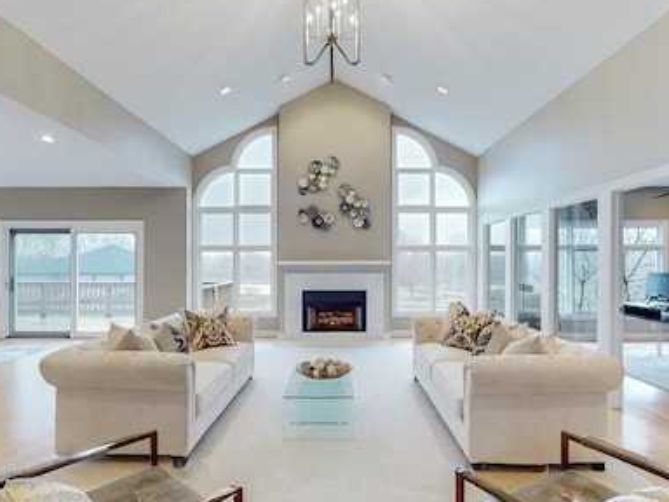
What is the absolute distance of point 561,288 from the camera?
18.0 ft

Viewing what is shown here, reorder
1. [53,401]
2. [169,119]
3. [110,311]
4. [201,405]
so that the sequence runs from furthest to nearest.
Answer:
[110,311]
[169,119]
[53,401]
[201,405]

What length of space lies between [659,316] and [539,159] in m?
2.26

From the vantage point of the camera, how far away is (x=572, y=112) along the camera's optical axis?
16.7 feet

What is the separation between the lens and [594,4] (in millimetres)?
3787

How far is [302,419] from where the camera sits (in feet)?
12.3

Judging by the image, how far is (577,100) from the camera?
4.98 metres

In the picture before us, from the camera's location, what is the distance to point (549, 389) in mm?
3037

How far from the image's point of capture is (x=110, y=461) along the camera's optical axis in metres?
3.28

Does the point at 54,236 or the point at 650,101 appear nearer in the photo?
the point at 650,101

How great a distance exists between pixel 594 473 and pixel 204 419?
269cm

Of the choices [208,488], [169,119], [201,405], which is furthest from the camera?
[169,119]

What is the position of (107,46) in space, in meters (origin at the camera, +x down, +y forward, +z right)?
(-1.79, 4.27, -1.99)

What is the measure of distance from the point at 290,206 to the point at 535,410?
576 centimetres

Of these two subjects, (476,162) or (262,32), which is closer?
(262,32)

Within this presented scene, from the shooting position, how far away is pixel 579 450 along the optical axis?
313 cm

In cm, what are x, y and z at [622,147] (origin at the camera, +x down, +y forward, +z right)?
(-90, 419, 251)

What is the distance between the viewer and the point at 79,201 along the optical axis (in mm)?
8140

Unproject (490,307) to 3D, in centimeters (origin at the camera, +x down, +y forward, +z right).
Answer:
(92, 776, 253)

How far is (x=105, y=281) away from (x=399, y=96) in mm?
5740

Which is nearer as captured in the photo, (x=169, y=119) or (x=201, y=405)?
(x=201, y=405)

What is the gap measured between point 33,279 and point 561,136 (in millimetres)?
8352

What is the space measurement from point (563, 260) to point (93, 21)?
516 centimetres
